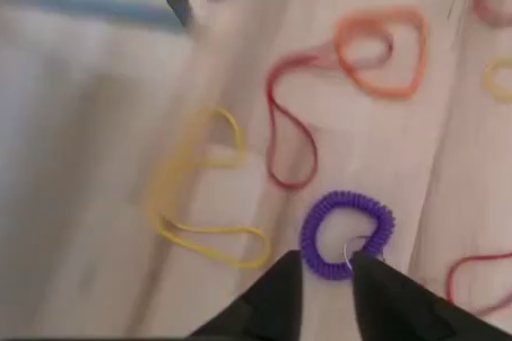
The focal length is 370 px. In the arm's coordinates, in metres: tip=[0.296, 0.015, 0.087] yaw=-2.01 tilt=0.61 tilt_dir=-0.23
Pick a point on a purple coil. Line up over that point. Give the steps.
Purple coil: pixel (333, 271)
Where the gripper would land: (340, 283)
Error right in the image ≈ -0.003 m
Error up in the image ≈ 0.007 m
Image right, in the arm's axes = (cos(yaw), sin(yaw)) = (cos(-2.01), sin(-2.01)) = (-0.425, -0.905)
Image up, in the arm's axes = (-sin(yaw), cos(yaw)) = (0.905, -0.425)
Move = error right · image right + error up · image up = -0.003 · (-0.425, -0.905) + 0.007 · (0.905, -0.425) = (0.008, 0.000) m
New position = tip + move = (0.296, 0.015) + (0.008, 0.000) = (0.304, 0.015) m
Length of the move = √(0.008² + 0.000²) = 0.008 m
Lined up to begin with (within 0.02 m)? 0.008 < 0.02, so yes
